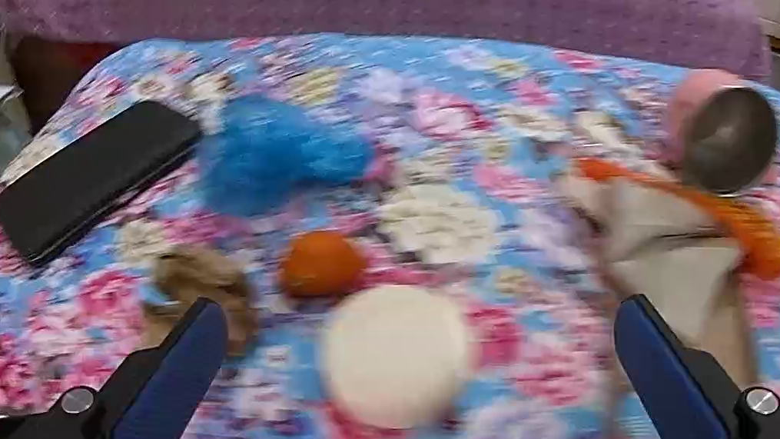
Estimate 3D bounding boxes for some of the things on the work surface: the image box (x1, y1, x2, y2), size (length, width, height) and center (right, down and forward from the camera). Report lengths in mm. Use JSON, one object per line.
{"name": "white round lid", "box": [320, 285, 476, 430], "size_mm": [56, 54, 16], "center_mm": [2, 54, 180]}

